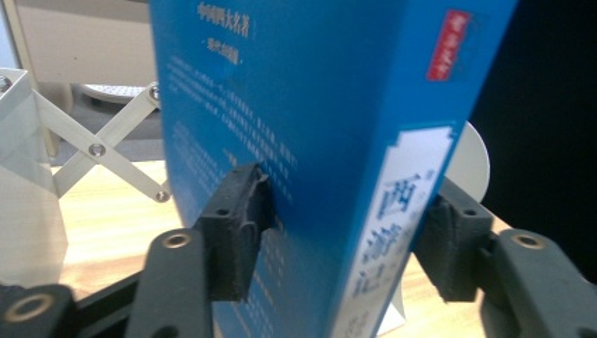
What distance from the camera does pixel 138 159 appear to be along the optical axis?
56.06 inches

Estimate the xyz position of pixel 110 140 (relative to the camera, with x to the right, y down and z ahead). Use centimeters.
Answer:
(-13.3, -2.0, 21.4)

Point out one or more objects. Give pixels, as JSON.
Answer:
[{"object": "blue book", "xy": [317, 106]}]

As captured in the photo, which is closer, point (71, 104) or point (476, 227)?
point (476, 227)

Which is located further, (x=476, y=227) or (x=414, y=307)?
(x=414, y=307)

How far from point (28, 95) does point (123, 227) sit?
152mm

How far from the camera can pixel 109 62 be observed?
1.218 m

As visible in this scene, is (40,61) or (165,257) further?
(40,61)

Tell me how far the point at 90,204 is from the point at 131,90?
1670 millimetres

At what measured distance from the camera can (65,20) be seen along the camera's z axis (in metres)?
1.085

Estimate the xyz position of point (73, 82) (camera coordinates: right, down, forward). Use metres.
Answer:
(-0.900, -0.346, 1.210)

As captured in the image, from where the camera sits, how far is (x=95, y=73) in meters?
1.222

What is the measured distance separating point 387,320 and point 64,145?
1634mm

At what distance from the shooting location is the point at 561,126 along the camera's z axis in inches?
30.45

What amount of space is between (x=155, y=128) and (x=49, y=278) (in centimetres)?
162.8

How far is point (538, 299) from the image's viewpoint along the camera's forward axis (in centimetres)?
5.2

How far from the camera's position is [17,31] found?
41.16 inches

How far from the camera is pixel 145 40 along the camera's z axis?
1.220 meters
